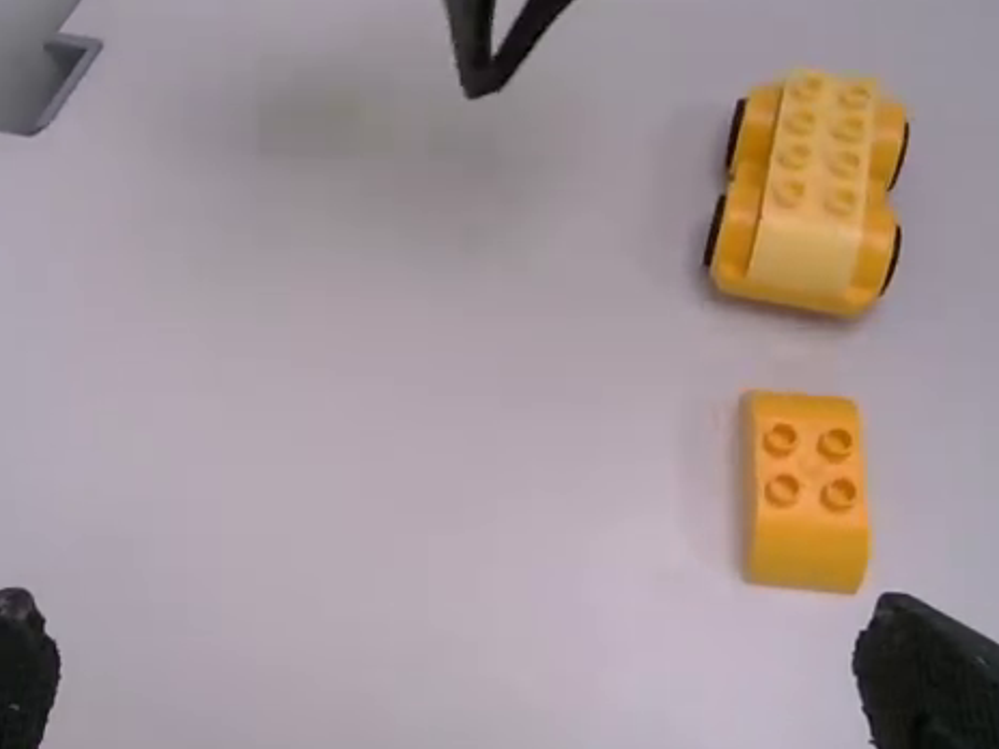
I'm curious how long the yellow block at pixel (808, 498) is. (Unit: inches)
2.3 inches
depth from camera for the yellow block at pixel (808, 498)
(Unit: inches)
9.7 inches
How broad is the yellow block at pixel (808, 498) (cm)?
3.2 centimeters
